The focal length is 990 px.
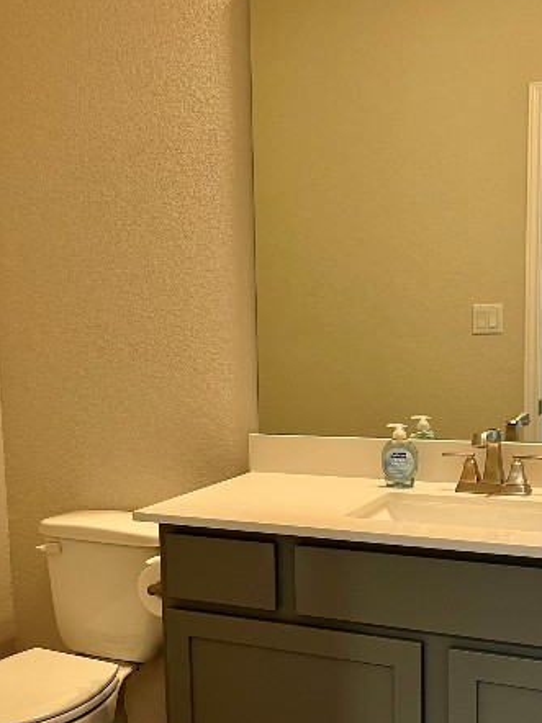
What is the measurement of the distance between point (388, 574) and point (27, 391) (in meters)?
1.43

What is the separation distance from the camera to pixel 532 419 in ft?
7.20

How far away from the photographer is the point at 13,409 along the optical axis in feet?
9.51

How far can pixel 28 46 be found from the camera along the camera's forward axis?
2.79m

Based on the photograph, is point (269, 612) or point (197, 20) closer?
point (269, 612)

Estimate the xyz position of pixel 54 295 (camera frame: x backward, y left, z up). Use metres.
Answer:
(-2.79, 0.61, 0.18)

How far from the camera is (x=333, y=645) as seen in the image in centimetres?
187

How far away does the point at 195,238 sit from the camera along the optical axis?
257cm

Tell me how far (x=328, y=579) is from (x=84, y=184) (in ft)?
4.56

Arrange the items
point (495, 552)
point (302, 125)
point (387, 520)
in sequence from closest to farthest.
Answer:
point (495, 552) → point (387, 520) → point (302, 125)

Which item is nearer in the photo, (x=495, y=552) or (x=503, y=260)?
(x=495, y=552)

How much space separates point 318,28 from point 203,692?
152 cm

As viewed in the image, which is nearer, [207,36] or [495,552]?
[495,552]

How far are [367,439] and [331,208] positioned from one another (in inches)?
21.7

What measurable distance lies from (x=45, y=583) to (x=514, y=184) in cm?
172

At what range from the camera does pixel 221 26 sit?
98.6 inches

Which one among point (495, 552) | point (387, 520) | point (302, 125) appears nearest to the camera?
point (495, 552)

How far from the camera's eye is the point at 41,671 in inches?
90.2

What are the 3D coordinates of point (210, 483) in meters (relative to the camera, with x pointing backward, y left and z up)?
(-2.59, 0.16, -0.32)

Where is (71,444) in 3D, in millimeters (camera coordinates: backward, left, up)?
(-2794, 569, -236)

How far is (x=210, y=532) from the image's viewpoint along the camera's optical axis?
6.51 feet

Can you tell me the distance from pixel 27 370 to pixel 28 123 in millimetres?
688

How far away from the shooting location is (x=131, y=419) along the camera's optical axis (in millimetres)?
2695
